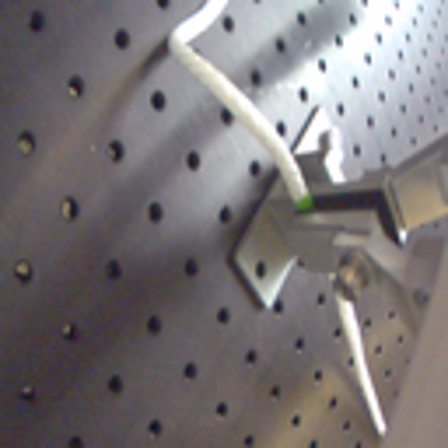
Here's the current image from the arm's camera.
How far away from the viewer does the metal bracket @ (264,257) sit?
179 millimeters.
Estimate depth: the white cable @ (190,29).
151 millimeters.
